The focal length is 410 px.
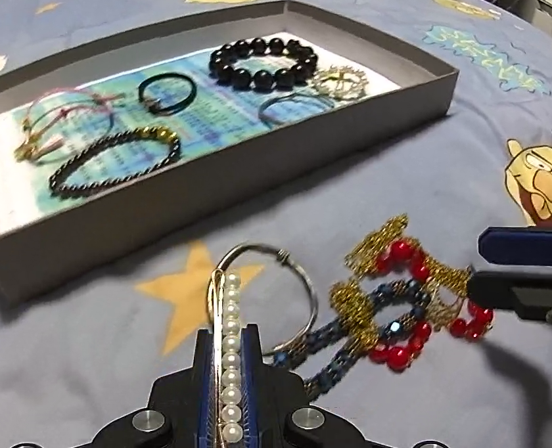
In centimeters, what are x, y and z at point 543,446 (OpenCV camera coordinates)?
(12.0, 9.3, 12.8)

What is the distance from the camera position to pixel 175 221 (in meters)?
0.17

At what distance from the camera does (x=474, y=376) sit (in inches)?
5.95

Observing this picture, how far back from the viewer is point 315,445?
71 millimetres

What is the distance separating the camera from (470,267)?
18.5 centimetres

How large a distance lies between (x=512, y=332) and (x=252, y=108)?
0.20 meters

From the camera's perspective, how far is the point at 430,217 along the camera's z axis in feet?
0.65

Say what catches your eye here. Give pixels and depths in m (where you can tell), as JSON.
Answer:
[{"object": "black bead bracelet", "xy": [262, 60]}, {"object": "gold chain", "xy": [381, 241]}, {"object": "red bead strand", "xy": [399, 360]}, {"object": "blue beaded bracelet", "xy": [327, 336]}, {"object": "silver bangle", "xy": [298, 282]}, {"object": "pearl hairpin", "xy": [230, 367], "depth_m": 0.112}]

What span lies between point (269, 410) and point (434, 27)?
19.98 inches

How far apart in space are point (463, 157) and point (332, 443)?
0.21 m

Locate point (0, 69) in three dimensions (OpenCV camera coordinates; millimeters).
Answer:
(-266, -159, 311)

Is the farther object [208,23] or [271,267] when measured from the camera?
[208,23]

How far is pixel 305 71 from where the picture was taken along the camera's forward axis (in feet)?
0.92

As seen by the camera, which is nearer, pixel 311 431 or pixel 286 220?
pixel 311 431

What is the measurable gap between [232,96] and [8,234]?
182 mm

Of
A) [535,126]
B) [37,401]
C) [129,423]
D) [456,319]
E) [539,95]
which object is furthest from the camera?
[539,95]

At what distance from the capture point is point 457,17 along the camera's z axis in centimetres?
52.9

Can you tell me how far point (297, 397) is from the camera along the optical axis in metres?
0.09
